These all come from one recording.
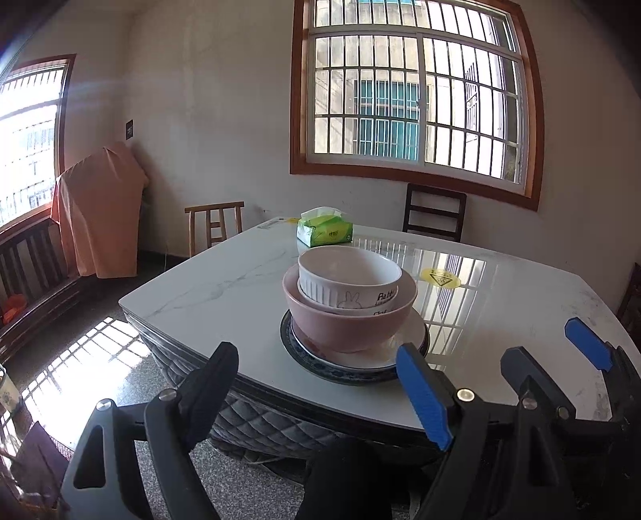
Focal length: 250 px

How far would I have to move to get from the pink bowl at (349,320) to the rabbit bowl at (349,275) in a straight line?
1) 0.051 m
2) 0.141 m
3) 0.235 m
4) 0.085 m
4)

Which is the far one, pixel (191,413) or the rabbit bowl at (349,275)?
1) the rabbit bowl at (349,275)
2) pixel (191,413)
1)

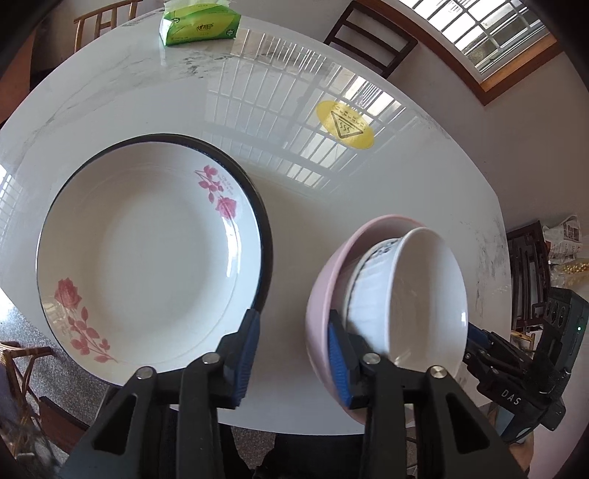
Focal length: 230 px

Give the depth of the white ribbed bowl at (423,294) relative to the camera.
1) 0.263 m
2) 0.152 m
2)

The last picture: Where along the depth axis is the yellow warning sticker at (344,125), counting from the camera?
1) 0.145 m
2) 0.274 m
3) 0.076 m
2)

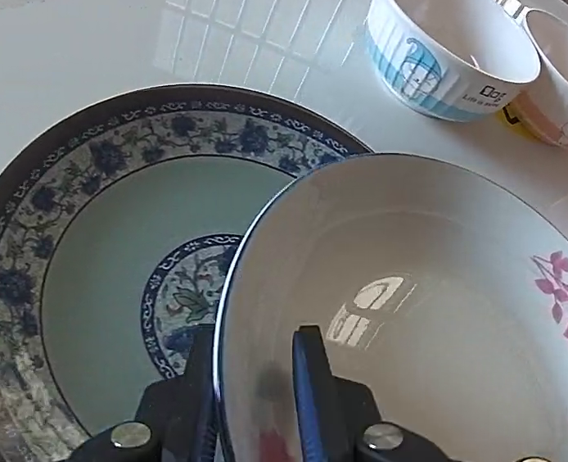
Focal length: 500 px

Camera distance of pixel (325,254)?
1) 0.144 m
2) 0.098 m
1)

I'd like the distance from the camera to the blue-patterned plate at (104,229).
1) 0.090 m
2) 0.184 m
2)

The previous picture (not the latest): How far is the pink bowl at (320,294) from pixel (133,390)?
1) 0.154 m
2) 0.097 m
2)

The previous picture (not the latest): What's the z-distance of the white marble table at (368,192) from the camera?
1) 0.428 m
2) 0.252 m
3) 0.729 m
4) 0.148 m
2)

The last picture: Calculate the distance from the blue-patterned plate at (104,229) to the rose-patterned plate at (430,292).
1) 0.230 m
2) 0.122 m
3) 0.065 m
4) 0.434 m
2)

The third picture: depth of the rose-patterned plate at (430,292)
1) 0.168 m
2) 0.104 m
1)

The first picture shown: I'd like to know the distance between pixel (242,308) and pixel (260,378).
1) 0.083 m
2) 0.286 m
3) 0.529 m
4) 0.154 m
4)

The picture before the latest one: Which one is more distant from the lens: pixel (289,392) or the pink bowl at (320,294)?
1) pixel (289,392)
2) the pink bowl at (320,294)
1)

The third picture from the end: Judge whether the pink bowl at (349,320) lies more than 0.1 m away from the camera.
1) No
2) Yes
2)

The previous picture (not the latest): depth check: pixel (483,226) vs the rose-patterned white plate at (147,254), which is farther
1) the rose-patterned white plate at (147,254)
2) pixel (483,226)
2)

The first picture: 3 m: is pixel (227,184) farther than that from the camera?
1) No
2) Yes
1)

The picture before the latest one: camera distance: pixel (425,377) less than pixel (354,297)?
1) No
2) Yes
2)

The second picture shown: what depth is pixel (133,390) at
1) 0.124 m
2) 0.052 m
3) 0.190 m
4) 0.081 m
2)

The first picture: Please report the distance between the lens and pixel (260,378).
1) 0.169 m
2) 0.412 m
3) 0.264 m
3)

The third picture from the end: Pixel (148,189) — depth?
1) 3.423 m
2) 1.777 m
2)

